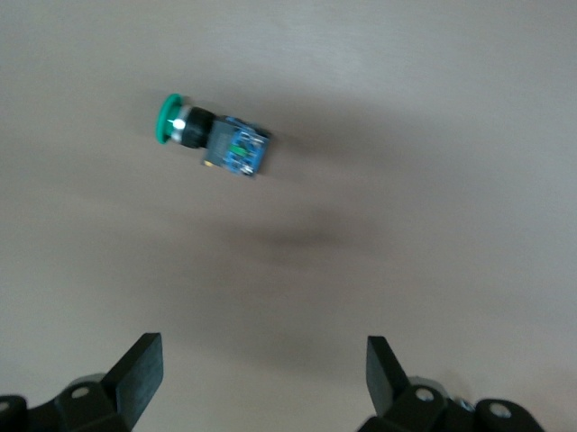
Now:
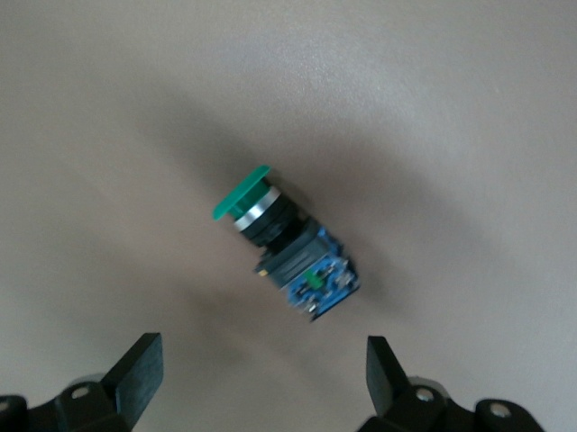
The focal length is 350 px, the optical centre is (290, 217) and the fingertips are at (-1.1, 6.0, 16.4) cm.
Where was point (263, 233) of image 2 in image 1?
[192, 135]
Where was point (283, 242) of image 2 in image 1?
[207, 136]
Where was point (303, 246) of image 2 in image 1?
[220, 130]
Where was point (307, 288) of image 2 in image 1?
[238, 157]
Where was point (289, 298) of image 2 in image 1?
[231, 170]
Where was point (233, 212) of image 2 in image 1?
[168, 132]
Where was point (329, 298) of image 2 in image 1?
[256, 157]
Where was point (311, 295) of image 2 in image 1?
[243, 161]
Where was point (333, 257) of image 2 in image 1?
[241, 129]
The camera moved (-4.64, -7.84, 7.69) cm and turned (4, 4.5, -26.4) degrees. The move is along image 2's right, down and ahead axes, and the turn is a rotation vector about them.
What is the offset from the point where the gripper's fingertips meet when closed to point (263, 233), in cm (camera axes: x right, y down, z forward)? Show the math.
In image 1: (192, 135)
Lens distortion: small
Without the rotation = (192, 135) rotated by (-4, -4.5, 26.4) degrees = (206, 117)
Disparity in y = 117 - 233 = -116 px
Pixels from centre = 117 - 217 = -100 px
Depth = (focal length × move down - pixels from centre × move ahead) / disparity = (350 × (-7.84) - (-100) × 7.69) / (-116) = (-2744 - (-769)) / (-116) = -1975 / (-116) = 17.0 cm
Right of the camera = (x - centre x) × depth / focal length = (263 - 290) × 17.0 / 350 = -1.3 cm
Down from the camera = (y - centre y) × depth / focal length = (233 - 217) × 17.0 / 350 = 0.8 cm
Offset = (right, down, depth) - fingertips = (-1.3, 0.8, 17.0) - (-1.1, 6.0, 16.4) = (-0.2, -5.2, 0.6) cm
Would the fingertips close on that exact spot? no
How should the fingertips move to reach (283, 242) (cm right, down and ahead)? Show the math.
In image 1: (207, 136)
Lens distortion: small
Without the rotation = (207, 136) rotated by (-4, -4.5, 26.4) degrees = (220, 125)
Disparity in y = 125 - 242 = -117 px
Pixels from centre = 125 - 217 = -92 px
Depth = (focal length × move down - pixels from centre × move ahead) / disparity = (350 × (-7.84) - (-92) × 7.69) / (-117) = (-2744 - (-707.48)) / (-117) = -2036.52 / (-117) = 17.4 cm
Right of the camera = (x - centre x) × depth / focal length = (283 - 290) × 17.4 / 350 = -0.3 cm
Down from the camera = (y - centre y) × depth / focal length = (242 - 217) × 17.4 / 350 = 1.2 cm
Offset = (right, down, depth) - fingertips = (-0.3, 1.2, 17.4) - (-1.1, 6.0, 16.4) = (0.8, -4.8, 1.0) cm
Would the fingertips close on that exact spot? no
